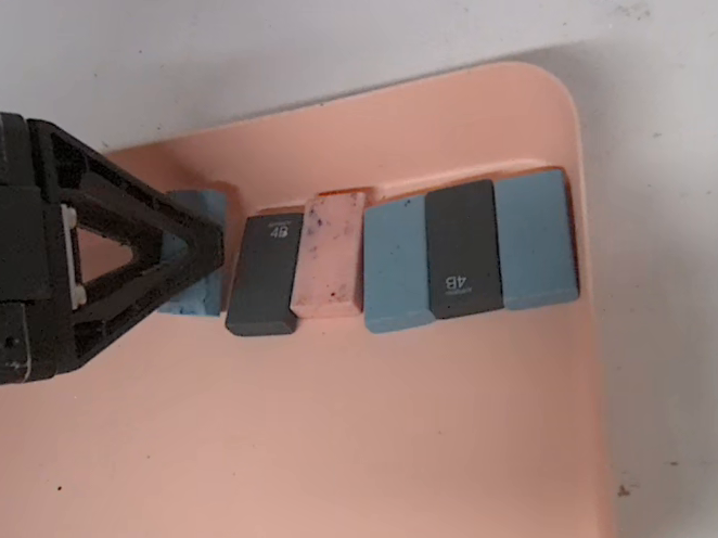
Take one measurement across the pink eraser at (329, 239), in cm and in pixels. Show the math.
Physical span ~ 4.7 cm
Edge pixels: (325, 317), (333, 193)
Apparent span = sqrt((333 - 325)**2 + (317 - 193)**2) = 124 px
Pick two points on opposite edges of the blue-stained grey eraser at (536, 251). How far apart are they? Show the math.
Physical span ~ 4.6 cm
Edge pixels: (528, 174), (543, 305)
Apparent span = sqrt((543 - 528)**2 + (305 - 174)**2) = 132 px
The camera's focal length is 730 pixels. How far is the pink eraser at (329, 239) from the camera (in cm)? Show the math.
Distance = focal length * physical span / apparent span = 730 * 4.7 / 124 = 27.7 cm
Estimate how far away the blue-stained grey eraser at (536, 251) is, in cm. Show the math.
Distance = focal length * physical span / apparent span = 730 * 4.6 / 132 = 25.4 cm
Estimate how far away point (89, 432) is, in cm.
28.6
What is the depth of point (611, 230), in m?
0.256
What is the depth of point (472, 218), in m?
0.258
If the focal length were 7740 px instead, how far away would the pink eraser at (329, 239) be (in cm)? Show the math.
Distance = focal length * physical span / apparent span = 7740 * 4.7 / 124 = 293.4 cm
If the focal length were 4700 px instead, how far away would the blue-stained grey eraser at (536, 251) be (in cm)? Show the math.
Distance = focal length * physical span / apparent span = 4700 * 4.6 / 132 = 163.8 cm
